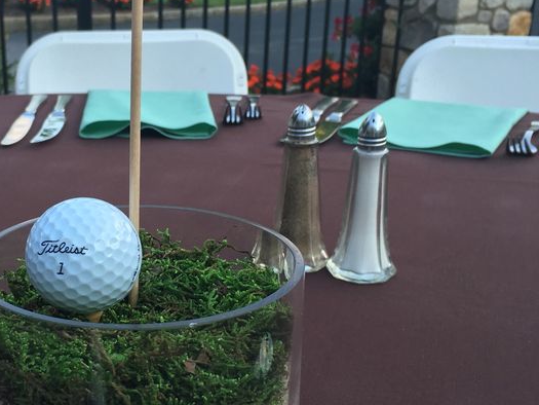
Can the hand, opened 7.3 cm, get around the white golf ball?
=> yes
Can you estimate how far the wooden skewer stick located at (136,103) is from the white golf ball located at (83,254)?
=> ~8.2 cm
